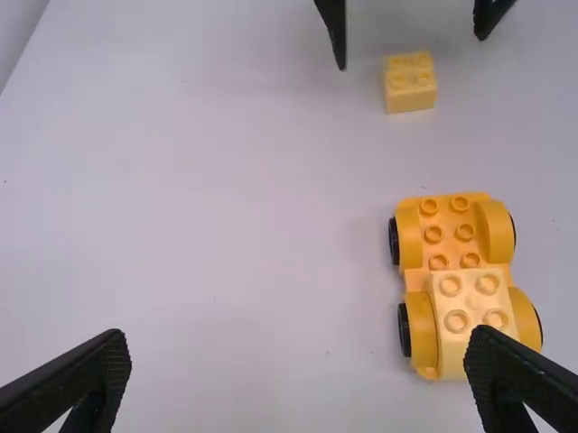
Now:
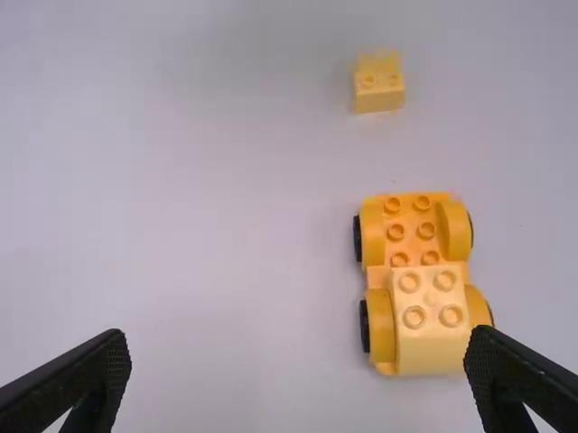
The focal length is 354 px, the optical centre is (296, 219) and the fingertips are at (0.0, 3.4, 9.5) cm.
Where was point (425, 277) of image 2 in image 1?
[466, 280]
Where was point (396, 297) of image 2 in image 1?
[436, 300]
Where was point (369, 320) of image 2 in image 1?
[410, 324]
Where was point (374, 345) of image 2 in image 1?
[415, 350]
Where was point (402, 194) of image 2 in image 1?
[438, 195]
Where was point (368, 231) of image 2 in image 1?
[405, 233]
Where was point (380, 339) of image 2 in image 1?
[422, 343]
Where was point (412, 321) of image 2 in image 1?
[454, 325]
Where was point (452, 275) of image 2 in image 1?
[495, 278]
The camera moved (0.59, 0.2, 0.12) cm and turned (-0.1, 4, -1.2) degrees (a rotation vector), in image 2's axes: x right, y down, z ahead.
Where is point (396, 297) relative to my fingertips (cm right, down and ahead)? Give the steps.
Match in image 1: (436, 300)
Lens distortion: small, but the point shifts too little to triangulate reliably
Depth ≈ 16.3 cm
Right of the camera = (x - centre x) · depth / focal length = (396 - 296) · 16.3 / 354 = 4.6 cm
Down from the camera = (y - centre y) · depth / focal length = (297 - 219) · 16.3 / 354 = 3.6 cm
From the fingertips = (right, down, depth) - fingertips = (4.6, 3.6, 16.3) - (0.0, 3.4, 9.5) = (4.6, 0.2, 6.8) cm
Would the fingertips close on that exact spot? no
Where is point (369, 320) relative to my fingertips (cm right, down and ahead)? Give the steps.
Match in image 1: (410, 324)
Lens distortion: small
Corrected for the turn = (410, 324) rotated by (0.1, -4, 1.2) degrees = (381, 323)
Shift in x = 381 - 369 = 12 px
Pixels from centre = 381 - 296 = 85 px
Depth = (focal length · move right - pixels from centre · move ahead) / shift = (354 · 0.59 - 85 · 0.12) / 12 = (208.86 - 10.2) / 12 = 198.66 / 12 = 16.6 cm
Right of the camera = (x - centre x) · depth / focal length = (369 - 296) · 16.6 / 354 = 3.4 cm
Down from the camera = (y - centre y) · depth / focal length = (320 - 219) · 16.6 / 354 = 4.7 cm
From the fingertips = (right, down, depth) - fingertips = (3.4, 4.7, 16.6) - (0.0, 3.4, 9.5) = (3.4, 1.3, 7.1) cm
Would the fingertips close on that exact spot? no
